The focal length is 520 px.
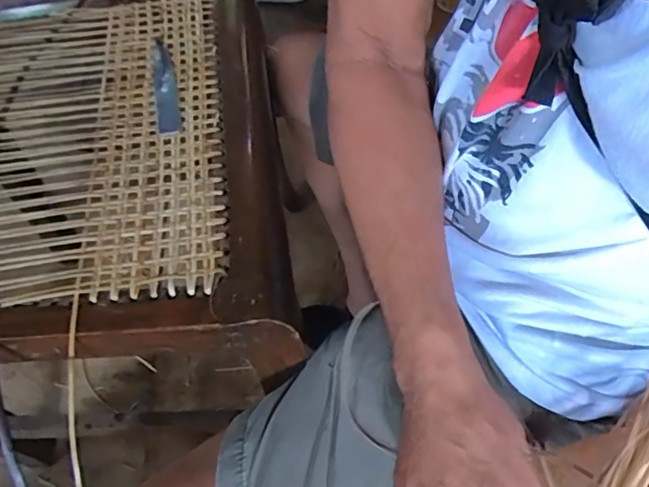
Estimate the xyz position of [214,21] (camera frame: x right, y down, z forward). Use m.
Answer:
(-0.123, -0.251, 0.600)

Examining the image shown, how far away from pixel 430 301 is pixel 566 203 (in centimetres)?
9.8

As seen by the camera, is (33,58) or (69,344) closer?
(69,344)

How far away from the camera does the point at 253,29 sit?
24.46 inches

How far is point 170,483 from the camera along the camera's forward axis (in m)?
0.429

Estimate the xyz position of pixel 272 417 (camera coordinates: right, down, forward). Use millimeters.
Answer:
(-42, 143, 425)

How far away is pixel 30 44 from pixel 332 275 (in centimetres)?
52.5

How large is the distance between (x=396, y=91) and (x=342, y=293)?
565 millimetres

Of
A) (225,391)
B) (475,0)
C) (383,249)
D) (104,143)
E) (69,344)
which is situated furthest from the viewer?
(225,391)

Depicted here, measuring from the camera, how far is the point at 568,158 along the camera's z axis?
27.6 centimetres

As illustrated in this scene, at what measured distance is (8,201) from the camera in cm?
47.3

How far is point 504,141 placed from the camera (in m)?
0.294

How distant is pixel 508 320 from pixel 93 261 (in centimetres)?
32.5

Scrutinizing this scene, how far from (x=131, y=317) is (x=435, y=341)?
232mm

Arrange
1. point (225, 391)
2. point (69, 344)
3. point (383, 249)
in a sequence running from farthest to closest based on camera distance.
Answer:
1. point (225, 391)
2. point (69, 344)
3. point (383, 249)

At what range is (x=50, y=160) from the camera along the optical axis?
0.497 m

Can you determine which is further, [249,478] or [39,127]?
[39,127]

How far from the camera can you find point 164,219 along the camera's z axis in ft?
1.464

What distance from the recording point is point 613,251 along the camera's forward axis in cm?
29.6

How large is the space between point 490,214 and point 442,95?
0.272ft

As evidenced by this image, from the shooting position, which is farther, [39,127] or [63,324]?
[39,127]

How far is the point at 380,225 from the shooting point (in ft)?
1.090

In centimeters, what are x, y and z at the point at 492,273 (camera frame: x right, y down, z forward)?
(12.1, 2.2, 36.4)
